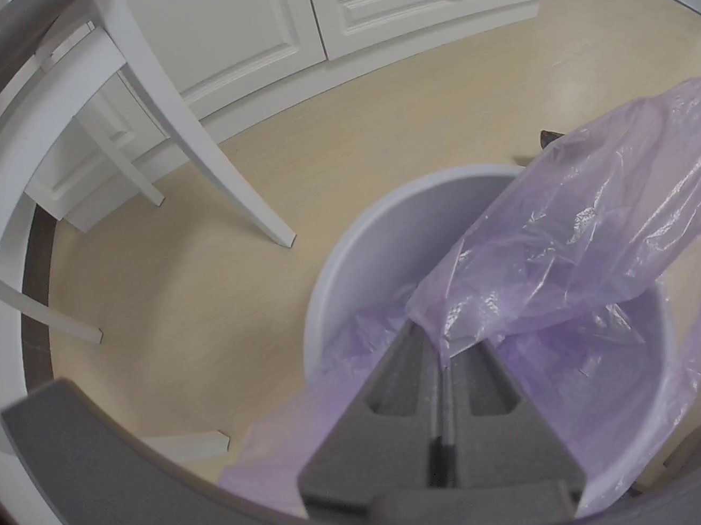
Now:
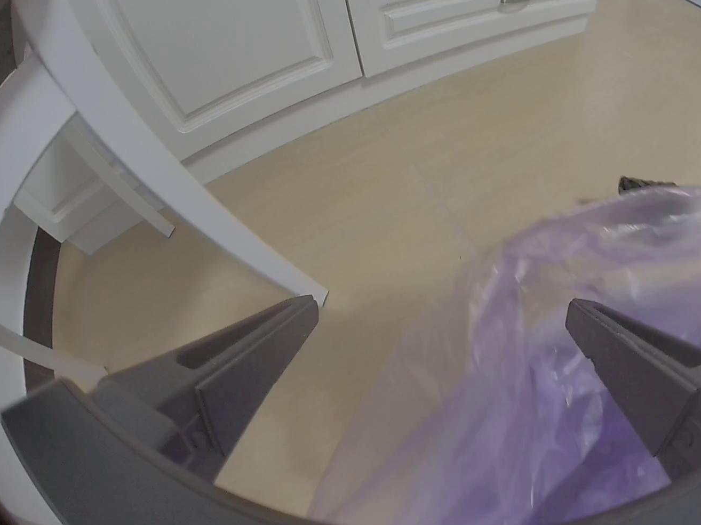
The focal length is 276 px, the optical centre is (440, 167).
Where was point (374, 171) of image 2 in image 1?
[336, 139]
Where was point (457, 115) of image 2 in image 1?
[410, 91]
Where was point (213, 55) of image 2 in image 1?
[199, 43]
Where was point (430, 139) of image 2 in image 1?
[385, 111]
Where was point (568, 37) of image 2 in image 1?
[520, 22]
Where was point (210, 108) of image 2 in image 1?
[196, 90]
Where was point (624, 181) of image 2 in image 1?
[544, 134]
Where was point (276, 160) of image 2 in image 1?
[252, 135]
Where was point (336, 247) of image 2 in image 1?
[303, 200]
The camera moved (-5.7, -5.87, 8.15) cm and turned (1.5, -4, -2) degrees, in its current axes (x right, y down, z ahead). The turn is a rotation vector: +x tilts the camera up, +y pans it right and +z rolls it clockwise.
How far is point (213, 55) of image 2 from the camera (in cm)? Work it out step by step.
Match in image 1: (199, 43)
Lens distortion: too large to triangulate
Depth by eye: about 33.5 cm
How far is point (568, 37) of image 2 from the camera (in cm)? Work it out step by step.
Match in image 1: (520, 22)
Lens distortion: too large to triangulate
Depth by eye: about 81.8 cm
